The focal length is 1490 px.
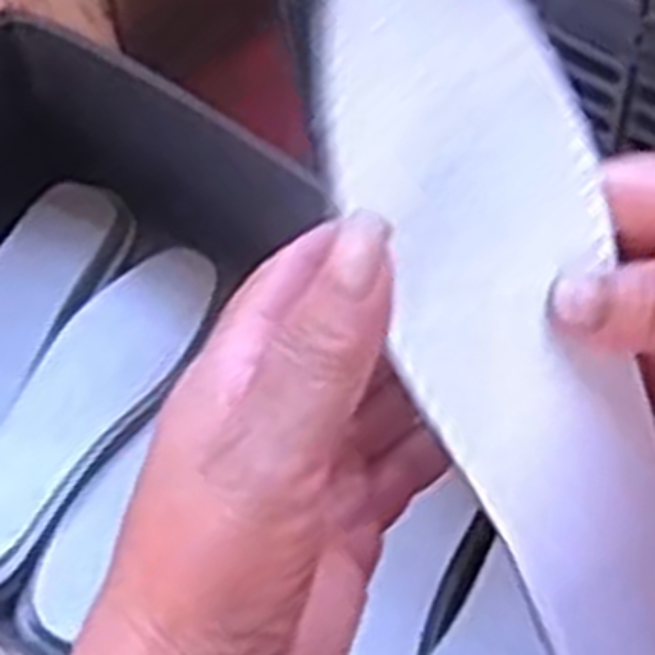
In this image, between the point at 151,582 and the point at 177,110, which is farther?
the point at 177,110

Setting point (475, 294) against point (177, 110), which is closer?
point (475, 294)

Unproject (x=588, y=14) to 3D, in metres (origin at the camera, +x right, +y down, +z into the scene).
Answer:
(0.108, -0.130, 0.610)

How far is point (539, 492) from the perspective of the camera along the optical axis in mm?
367

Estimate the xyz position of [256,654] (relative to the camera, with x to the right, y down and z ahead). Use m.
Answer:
(-0.015, 0.071, 0.331)

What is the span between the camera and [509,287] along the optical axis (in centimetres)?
36.3

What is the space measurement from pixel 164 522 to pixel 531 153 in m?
0.126

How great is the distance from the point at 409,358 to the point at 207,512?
6.3 cm

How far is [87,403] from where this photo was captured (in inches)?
34.53

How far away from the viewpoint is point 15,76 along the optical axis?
0.860m

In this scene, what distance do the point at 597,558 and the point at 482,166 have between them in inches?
4.06

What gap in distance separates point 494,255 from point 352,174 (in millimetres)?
42

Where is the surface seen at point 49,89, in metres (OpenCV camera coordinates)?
(-0.159, -0.137, 0.868)

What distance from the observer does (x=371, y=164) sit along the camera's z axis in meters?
0.345

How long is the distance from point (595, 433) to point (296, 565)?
3.62 inches

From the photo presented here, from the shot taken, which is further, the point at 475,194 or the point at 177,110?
the point at 177,110

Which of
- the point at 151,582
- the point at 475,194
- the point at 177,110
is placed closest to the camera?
the point at 151,582

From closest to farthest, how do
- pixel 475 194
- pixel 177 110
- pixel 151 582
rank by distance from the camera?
1. pixel 151 582
2. pixel 475 194
3. pixel 177 110

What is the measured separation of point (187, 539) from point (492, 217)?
10.7cm

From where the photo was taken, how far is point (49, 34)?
82.3 centimetres

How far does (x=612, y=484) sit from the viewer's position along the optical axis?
14.90 inches

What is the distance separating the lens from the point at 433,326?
35.5 cm

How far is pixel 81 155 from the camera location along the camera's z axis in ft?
2.989
